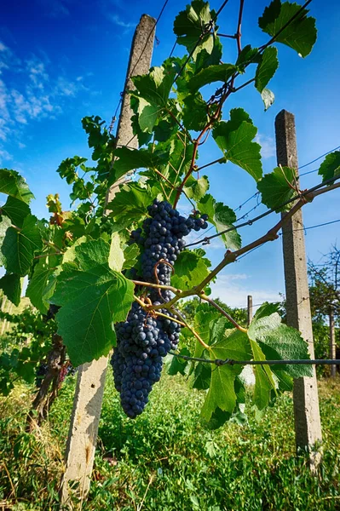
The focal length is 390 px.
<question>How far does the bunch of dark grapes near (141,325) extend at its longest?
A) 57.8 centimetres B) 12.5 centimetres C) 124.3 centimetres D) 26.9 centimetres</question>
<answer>D</answer>
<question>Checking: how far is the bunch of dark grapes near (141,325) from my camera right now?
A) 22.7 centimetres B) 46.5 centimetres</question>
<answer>B</answer>
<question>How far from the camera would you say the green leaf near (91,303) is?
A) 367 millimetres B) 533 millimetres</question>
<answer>A</answer>
